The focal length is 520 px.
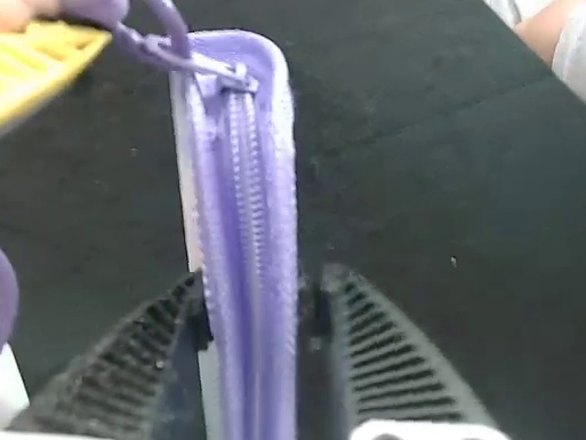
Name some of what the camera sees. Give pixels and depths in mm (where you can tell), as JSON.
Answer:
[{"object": "zip", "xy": [243, 174], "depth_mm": 144}, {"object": "slider", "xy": [234, 78]}]

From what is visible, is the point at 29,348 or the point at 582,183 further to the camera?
the point at 582,183

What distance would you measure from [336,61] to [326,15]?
58 mm

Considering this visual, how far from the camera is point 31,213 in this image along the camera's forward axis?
0.320 m

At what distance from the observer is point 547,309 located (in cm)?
35.9

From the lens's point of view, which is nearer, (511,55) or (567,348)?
(567,348)

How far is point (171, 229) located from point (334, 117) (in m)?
0.160

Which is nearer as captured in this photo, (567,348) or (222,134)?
(222,134)

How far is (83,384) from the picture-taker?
0.091 m

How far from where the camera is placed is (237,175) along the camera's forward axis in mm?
144

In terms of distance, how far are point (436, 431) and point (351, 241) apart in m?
0.274

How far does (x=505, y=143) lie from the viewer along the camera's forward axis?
0.428 metres

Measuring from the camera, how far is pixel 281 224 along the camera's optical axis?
14.0cm

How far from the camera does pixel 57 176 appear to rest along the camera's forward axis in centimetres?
33.7

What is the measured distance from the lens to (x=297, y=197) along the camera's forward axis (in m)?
0.365

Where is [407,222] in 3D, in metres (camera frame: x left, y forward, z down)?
(-0.080, 0.372, 0.001)

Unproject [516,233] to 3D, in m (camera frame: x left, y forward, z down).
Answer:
(-0.160, 0.385, 0.010)
